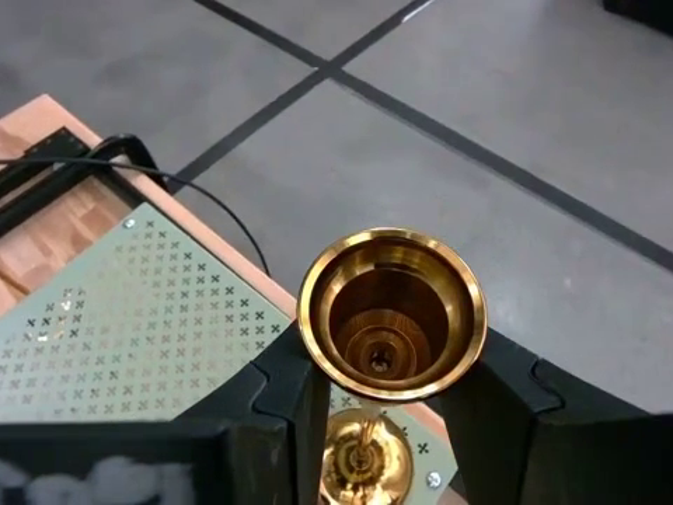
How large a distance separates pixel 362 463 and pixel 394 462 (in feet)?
0.066

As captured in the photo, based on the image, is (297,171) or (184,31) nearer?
(297,171)

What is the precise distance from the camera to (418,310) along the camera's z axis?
0.099m

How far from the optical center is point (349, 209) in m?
1.570

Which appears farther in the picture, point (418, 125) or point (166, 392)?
point (418, 125)

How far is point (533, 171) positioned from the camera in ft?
5.352

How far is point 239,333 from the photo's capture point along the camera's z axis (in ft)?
1.088

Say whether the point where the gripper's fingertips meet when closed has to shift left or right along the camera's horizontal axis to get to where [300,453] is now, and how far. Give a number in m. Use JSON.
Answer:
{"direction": "left", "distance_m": 0.018}

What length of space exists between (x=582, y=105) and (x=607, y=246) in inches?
26.41

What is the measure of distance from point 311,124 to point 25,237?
4.483 feet

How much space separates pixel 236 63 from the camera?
1998 mm

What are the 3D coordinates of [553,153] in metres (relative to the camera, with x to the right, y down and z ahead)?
(0.811, -0.369, 1.677)

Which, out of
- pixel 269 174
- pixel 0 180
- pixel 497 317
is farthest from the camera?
pixel 269 174

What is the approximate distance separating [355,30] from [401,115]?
1.949 feet

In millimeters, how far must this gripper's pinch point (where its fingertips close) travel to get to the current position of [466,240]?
1441

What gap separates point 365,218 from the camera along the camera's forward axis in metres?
1.546

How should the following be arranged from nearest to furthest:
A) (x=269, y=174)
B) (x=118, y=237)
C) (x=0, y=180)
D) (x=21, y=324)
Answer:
(x=21, y=324), (x=118, y=237), (x=0, y=180), (x=269, y=174)

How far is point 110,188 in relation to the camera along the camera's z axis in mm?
580

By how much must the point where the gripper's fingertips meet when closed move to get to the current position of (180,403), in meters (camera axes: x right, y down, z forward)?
(-0.118, 0.083, 0.199)

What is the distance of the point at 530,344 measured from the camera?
1.293 m

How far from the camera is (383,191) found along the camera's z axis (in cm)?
160.6

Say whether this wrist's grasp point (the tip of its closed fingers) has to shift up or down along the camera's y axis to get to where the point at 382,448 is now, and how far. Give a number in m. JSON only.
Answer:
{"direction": "down", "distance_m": 0.099}

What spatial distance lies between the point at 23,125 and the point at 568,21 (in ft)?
7.484

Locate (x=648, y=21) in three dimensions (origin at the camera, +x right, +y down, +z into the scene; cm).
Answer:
(141.6, -104.5, 200.7)

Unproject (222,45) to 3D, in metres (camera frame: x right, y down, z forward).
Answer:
(-0.517, -0.940, 2.072)

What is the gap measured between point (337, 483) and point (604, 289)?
1.388 metres

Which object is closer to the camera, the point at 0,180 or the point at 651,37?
the point at 0,180
